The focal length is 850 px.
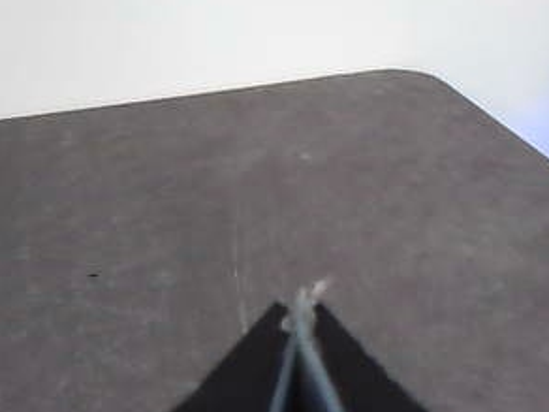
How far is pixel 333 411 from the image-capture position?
0.097 m

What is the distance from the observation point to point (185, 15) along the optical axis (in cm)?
78.6

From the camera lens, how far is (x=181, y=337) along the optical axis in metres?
0.504

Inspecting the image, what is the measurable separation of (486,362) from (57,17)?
489mm

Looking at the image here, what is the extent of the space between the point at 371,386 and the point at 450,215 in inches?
20.92

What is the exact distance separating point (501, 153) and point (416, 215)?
137mm

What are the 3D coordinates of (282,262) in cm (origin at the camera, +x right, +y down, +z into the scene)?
(0.6, 3.8, 57.2)

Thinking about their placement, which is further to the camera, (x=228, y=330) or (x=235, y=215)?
(x=235, y=215)

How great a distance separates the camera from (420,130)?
75.6 cm

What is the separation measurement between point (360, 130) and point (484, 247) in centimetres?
21.1

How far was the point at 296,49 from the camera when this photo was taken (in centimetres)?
83.2

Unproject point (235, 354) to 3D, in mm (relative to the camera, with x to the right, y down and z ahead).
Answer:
(-5, 19, 110)

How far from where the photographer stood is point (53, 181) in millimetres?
682

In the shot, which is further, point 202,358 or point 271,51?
point 271,51

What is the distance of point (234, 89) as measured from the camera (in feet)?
2.781

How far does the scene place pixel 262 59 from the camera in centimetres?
82.7

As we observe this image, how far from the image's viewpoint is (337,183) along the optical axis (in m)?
0.669

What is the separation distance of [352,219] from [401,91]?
0.266 meters

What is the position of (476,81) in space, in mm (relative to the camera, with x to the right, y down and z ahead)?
(220, -135, 906)

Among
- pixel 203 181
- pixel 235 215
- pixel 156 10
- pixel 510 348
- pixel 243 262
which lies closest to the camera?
pixel 510 348

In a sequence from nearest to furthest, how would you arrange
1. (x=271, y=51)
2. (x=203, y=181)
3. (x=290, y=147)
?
1. (x=203, y=181)
2. (x=290, y=147)
3. (x=271, y=51)

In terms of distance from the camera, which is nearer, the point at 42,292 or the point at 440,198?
the point at 42,292

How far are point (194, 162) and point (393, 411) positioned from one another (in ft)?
2.023
